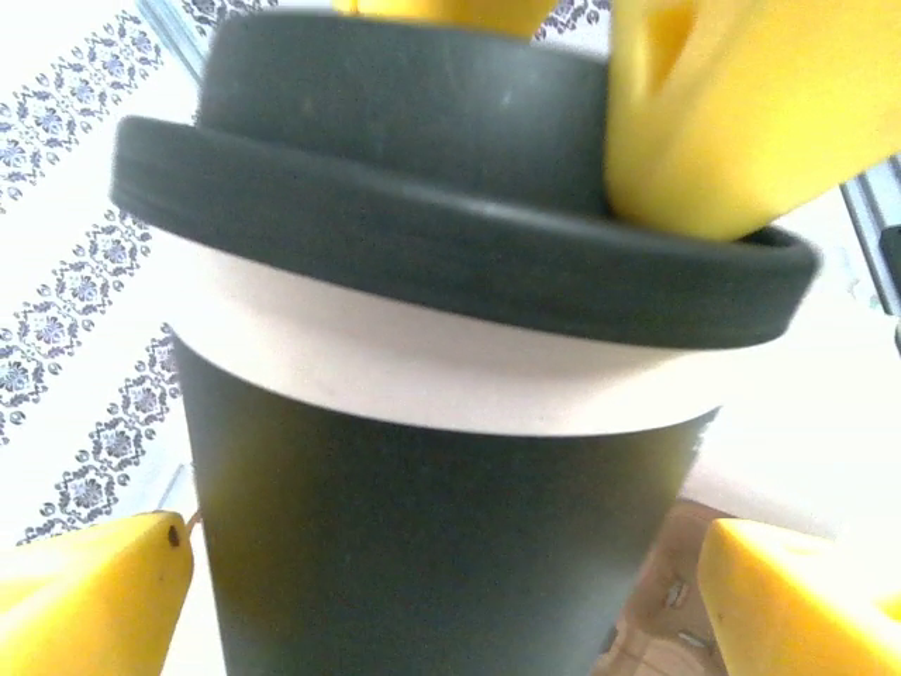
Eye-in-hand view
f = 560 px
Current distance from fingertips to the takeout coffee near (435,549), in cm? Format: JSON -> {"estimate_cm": 3.3}
